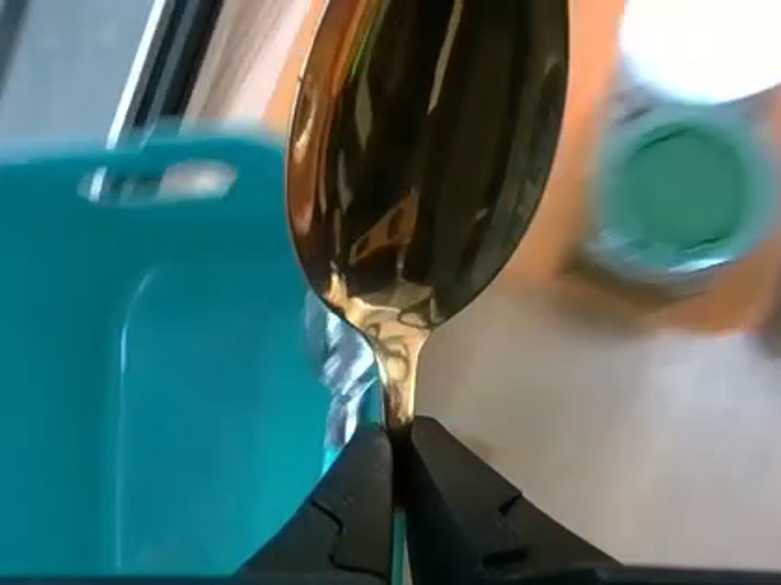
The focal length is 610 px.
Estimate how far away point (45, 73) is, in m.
1.332
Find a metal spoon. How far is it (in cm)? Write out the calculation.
Location: (429, 159)
Edge pixels: (289, 211), (535, 211)
Span in the image = 535 - 289 = 246 px
Real span ≈ 4.0 cm
Depth = focal length * real span / span in the image = 610 * 4.0 / 246 = 9.9 cm
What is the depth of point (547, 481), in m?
0.261
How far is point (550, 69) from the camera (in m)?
0.092
